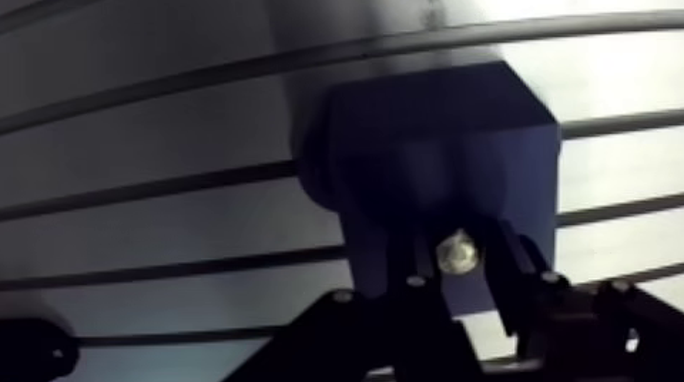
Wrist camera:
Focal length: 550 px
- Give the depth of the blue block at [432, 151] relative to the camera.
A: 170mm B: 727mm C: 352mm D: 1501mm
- A
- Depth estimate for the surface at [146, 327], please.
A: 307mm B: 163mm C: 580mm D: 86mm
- A
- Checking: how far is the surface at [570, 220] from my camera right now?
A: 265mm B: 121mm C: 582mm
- A
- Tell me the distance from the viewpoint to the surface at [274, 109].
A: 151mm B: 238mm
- B
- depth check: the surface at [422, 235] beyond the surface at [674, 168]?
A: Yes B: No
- B
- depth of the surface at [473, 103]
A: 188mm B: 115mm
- A
